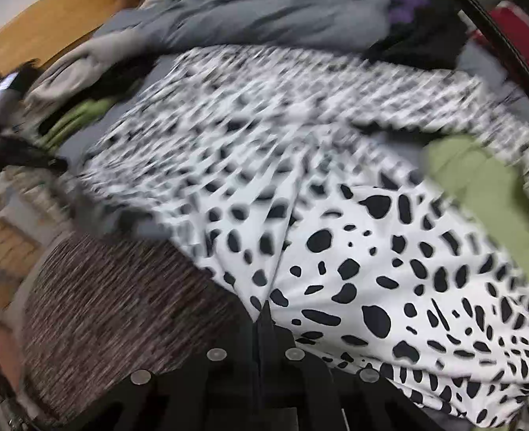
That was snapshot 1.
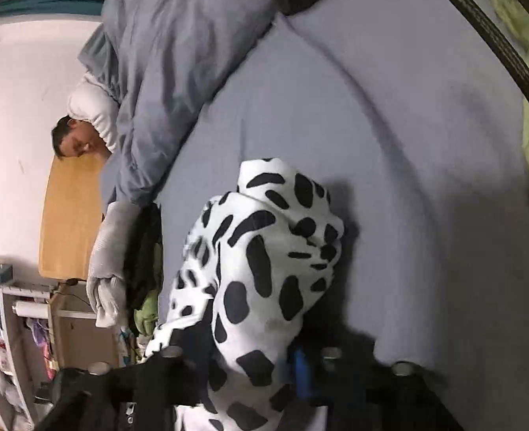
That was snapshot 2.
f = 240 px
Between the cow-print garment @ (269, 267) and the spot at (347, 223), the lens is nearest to the cow-print garment @ (269, 267).
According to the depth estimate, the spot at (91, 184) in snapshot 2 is 929 mm from the camera.
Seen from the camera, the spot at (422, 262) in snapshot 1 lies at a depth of 135 mm.
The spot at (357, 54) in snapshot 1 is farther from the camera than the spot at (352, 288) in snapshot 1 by 186 mm.
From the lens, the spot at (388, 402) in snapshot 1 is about 51 mm away.
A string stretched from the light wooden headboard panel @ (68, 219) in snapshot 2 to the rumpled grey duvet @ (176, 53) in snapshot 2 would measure 1003 mm.
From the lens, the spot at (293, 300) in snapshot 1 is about 137 mm away.
